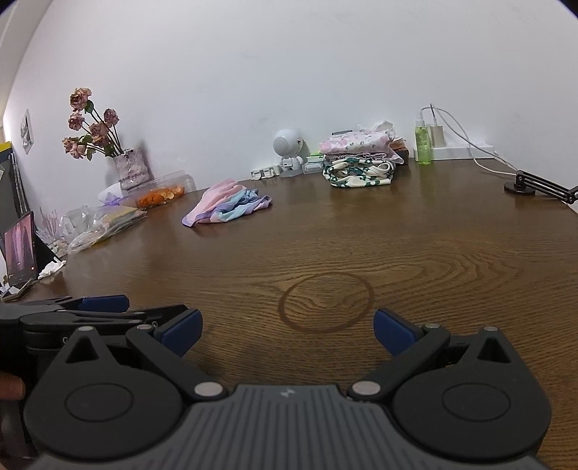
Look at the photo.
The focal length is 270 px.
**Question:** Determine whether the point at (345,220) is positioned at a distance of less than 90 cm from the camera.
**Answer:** yes

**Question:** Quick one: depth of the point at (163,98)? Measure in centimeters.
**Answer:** 81.7 cm

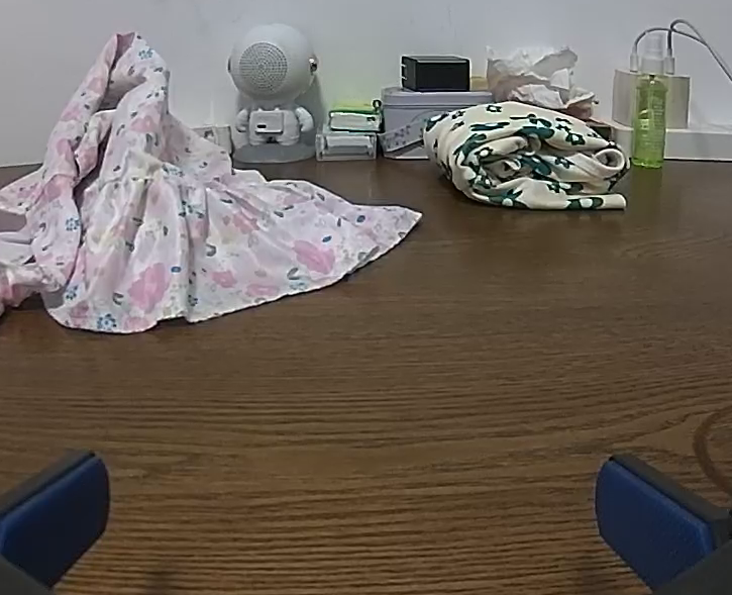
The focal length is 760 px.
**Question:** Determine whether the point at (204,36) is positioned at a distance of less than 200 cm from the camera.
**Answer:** yes

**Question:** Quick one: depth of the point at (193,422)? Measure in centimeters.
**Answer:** 26.2 cm

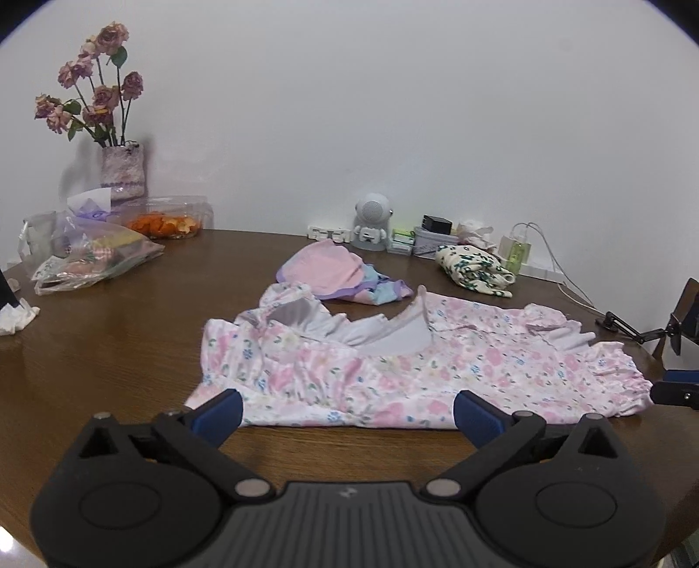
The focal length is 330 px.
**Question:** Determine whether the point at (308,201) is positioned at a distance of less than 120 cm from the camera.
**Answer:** yes

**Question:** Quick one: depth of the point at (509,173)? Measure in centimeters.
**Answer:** 70.7 cm

